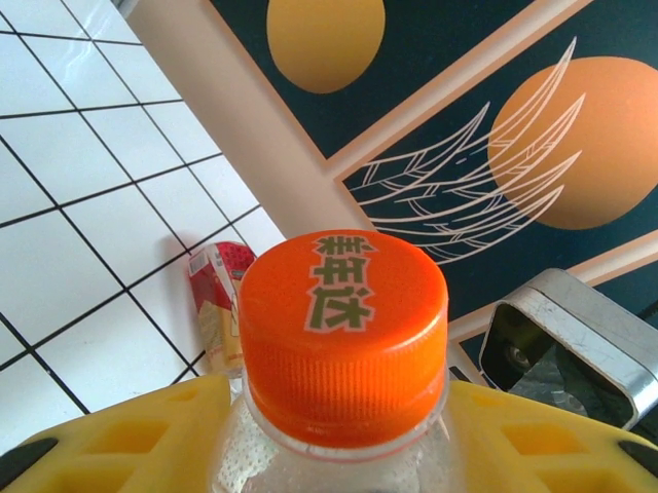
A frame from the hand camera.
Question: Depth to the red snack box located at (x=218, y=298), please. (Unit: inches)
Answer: 16.4 inches.

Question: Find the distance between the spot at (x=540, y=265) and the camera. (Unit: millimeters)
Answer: 624 millimeters.

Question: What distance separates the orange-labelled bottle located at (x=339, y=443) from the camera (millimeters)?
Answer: 65 millimeters.

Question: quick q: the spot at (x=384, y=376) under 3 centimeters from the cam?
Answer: No.

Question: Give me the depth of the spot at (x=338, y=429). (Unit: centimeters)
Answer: 6.4 centimeters.

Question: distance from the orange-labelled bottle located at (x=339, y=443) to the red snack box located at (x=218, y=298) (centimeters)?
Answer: 37.0 centimeters.

